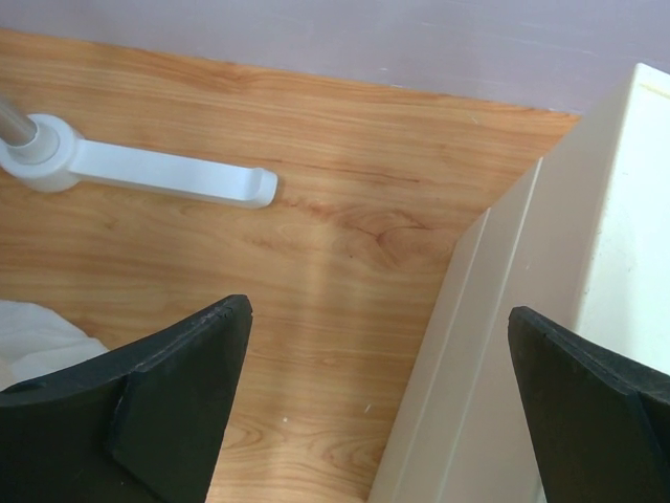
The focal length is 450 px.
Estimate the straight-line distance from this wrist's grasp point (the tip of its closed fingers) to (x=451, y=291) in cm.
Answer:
19.9

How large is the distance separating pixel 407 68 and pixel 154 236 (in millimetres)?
262

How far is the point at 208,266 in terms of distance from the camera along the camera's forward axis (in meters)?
0.38

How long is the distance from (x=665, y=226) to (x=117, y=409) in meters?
0.17

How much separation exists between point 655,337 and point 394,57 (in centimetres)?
32.7

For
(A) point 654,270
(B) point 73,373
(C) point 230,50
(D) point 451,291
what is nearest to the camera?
(B) point 73,373

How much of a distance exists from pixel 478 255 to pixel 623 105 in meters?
0.14

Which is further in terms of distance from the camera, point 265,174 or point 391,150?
point 391,150

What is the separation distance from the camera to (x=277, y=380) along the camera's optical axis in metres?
0.36

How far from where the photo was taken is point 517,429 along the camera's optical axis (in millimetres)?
150

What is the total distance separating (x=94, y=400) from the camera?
7.3 centimetres

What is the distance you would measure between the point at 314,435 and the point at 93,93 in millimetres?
348

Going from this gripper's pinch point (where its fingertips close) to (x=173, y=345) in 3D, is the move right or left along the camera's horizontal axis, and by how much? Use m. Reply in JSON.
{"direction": "left", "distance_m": 0.050}

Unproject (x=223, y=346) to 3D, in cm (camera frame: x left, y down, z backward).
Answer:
(3.1, 2.6, -12.9)

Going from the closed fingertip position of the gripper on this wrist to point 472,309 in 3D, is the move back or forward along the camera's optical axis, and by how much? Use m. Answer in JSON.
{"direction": "forward", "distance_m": 0.109}

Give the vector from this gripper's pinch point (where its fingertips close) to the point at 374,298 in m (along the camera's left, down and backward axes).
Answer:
(-0.019, 0.019, -0.230)

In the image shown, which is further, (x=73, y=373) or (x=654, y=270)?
(x=654, y=270)

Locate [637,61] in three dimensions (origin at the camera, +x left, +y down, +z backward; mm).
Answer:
(-252, -159, -352)

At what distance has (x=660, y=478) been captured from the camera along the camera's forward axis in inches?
2.52

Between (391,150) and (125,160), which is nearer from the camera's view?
(125,160)

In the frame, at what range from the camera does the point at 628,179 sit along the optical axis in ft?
0.49

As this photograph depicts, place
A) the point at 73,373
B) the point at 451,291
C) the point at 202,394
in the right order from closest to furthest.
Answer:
the point at 73,373 → the point at 202,394 → the point at 451,291

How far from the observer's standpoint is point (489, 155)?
0.41 metres

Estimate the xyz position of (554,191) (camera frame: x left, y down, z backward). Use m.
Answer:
(-0.101, -0.028, -0.199)

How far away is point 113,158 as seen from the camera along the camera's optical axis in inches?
15.00

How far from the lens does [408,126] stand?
0.42 m

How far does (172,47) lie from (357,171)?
0.20m
